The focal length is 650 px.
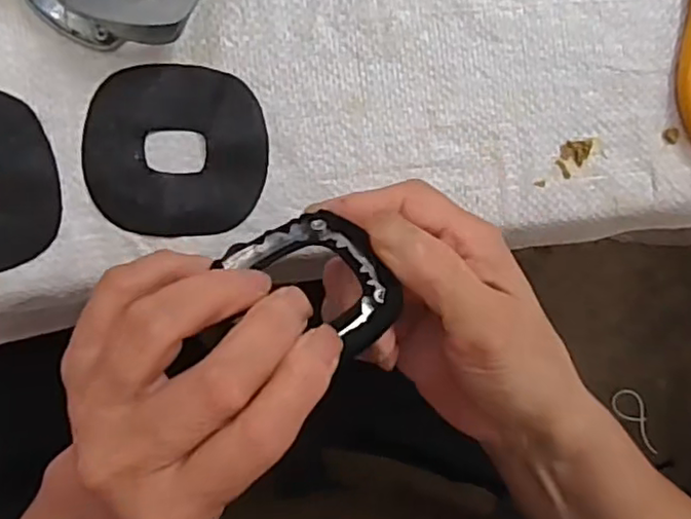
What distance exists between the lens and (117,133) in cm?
29.3

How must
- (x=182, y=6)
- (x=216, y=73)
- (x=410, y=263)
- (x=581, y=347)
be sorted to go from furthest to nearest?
(x=581, y=347), (x=216, y=73), (x=182, y=6), (x=410, y=263)

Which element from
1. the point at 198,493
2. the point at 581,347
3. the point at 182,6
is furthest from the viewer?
the point at 581,347

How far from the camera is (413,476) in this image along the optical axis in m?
0.386

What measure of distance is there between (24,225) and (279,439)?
176 mm

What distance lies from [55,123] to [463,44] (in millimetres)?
194

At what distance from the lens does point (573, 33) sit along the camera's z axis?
12.47 inches

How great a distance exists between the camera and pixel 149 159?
11.62 inches

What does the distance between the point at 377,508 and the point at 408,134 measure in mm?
218

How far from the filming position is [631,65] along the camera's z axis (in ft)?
1.051

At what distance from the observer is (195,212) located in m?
0.298

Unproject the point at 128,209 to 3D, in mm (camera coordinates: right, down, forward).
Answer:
(-99, -23, 296)

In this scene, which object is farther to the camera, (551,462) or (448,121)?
(448,121)

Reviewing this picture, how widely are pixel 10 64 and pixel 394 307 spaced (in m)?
0.205

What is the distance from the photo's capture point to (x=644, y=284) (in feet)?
3.600

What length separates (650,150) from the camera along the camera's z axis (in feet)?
1.066

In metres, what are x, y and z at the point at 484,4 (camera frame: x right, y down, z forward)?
(0.067, -0.123, 0.311)

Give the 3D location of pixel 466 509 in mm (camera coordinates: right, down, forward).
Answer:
(70, 144, 374)

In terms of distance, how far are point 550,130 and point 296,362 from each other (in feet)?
0.632

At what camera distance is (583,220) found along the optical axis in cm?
32.9

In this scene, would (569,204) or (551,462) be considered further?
(569,204)

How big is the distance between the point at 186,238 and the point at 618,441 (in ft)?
0.693

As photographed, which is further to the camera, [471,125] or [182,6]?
[471,125]
